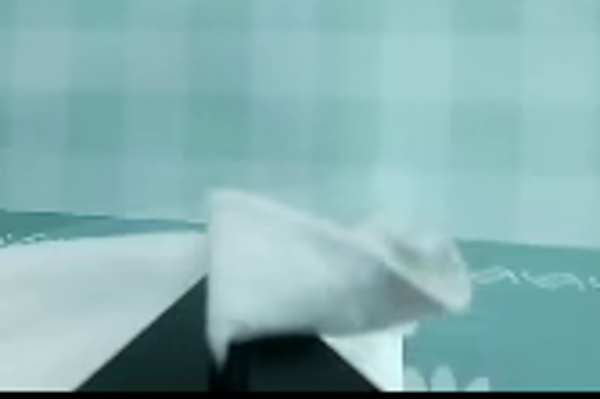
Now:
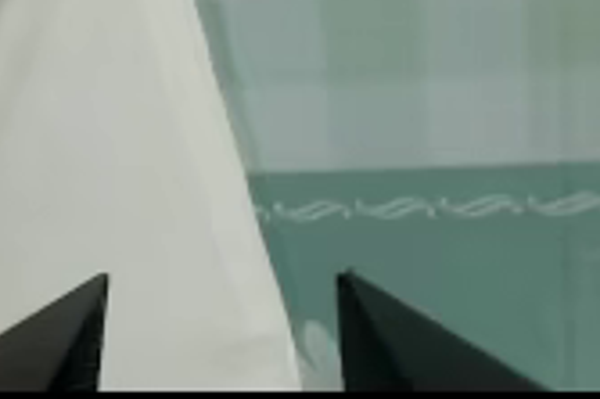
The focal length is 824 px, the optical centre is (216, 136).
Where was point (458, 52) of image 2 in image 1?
[544, 145]
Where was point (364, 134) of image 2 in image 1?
[470, 197]
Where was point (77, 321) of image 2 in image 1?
on the gripper
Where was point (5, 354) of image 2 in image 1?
on the gripper
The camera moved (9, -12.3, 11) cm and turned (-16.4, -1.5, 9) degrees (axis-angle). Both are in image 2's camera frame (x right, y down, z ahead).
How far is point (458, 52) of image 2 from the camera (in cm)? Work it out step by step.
Match in image 1: (544, 145)
Lens distortion: small
With the camera's turn undone = (544, 145) rotated by (16.4, 1.5, -9) degrees = (564, -155)
Parallax in y = -155 - 52 = -207 px
Pixels from centre = -155 - 136 = -291 px
Depth = (focal length * move down - pixels from centre * move ahead) / parallax = (824 * (-12.3) - (-291) * 11) / (-207) = (-10135.2 - (-3201)) / (-207) = -6934.2 / (-207) = 33.5 cm
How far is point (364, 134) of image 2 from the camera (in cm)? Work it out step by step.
Match in image 1: (470, 197)
Lens distortion: small
With the camera's turn undone = (470, 197) rotated by (16.4, 1.5, -9) degrees = (489, -86)
Parallax in y = -86 - 134 = -220 px
Pixels from centre = -86 - 136 = -222 px
Depth = (focal length * move down - pixels from centre * move ahead) / parallax = (824 * (-12.3) - (-222) * 11) / (-220) = (-10135.2 - (-2442)) / (-220) = -7693.2 / (-220) = 35.0 cm
